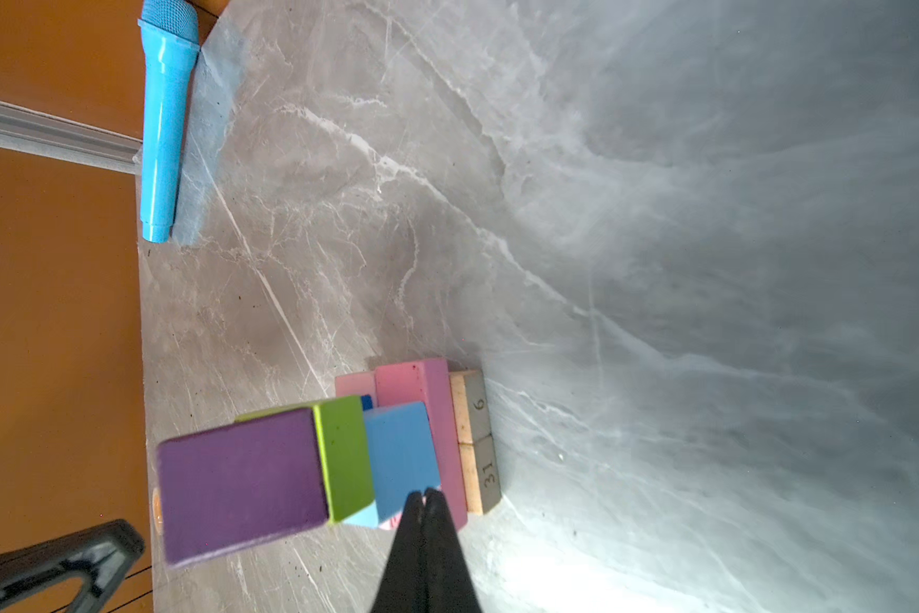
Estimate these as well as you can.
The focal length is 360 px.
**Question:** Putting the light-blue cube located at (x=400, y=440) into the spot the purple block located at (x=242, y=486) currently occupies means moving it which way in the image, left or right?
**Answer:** Left

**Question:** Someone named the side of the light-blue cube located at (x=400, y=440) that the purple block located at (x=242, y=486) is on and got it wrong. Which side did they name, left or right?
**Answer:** Right

